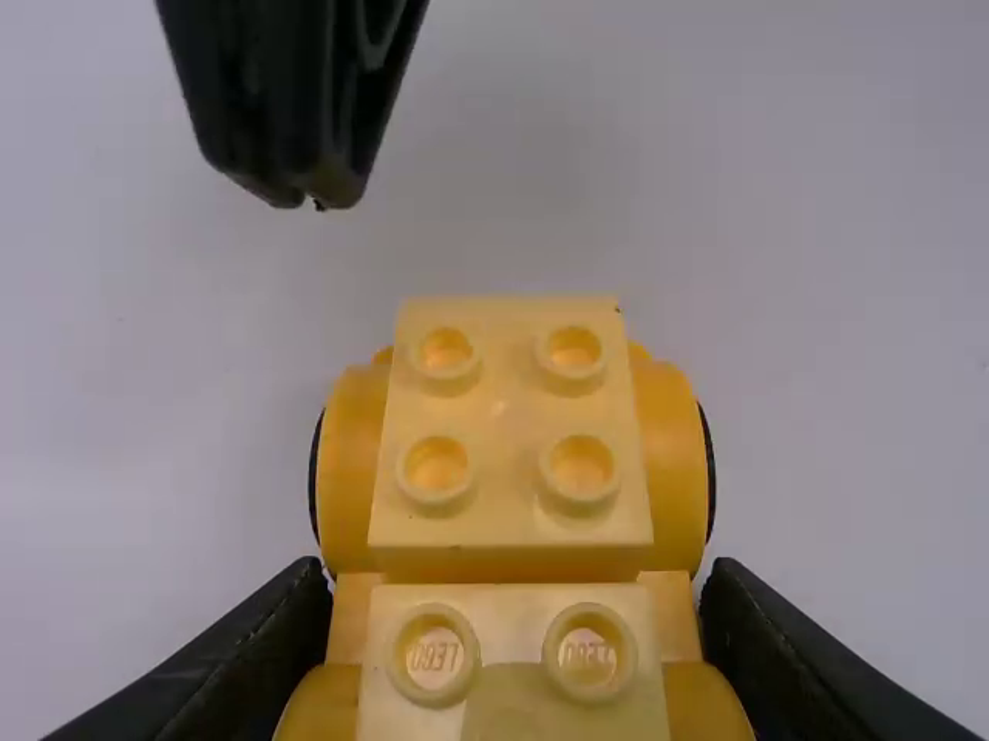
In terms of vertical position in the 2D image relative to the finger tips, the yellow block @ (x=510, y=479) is further up.
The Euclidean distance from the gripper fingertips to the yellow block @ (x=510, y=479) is 0.030 metres.
